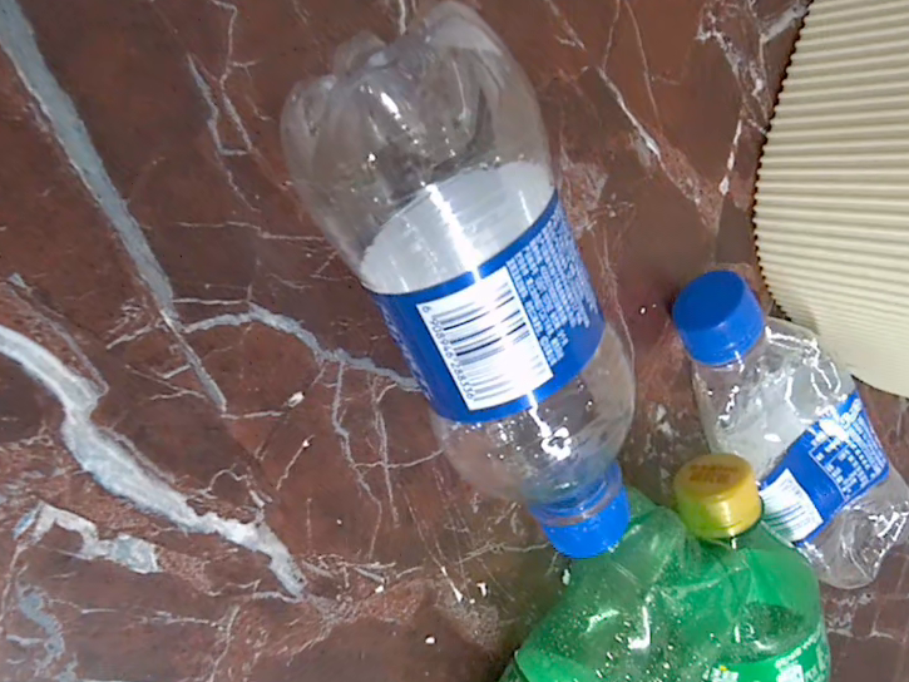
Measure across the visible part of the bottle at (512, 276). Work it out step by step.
Physical size ≈ 5.2 cm
Edge pixels: (397, 341), (575, 241)
Size in pixels = √((575 - 397)² + (341 - 241)²) = 204 px
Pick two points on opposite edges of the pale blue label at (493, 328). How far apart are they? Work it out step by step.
Physical size ≈ 5.2 cm
Edge pixels: (414, 373), (588, 276)
Size in pixels = √((588 - 414)² + (373 - 276)²) = 199 px
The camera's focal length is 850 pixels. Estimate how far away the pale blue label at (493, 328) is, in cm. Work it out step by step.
Distance from the camera = focal length × physical size / size in pixels = 850 × 5.2 / 199 = 22.2 cm
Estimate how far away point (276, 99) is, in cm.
22.3
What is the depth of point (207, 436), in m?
0.230
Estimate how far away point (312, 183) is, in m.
0.205
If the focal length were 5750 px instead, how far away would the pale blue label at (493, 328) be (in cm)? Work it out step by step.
Distance from the camera = focal length × physical size / size in pixels = 5750 × 5.2 / 199 = 150.3 cm
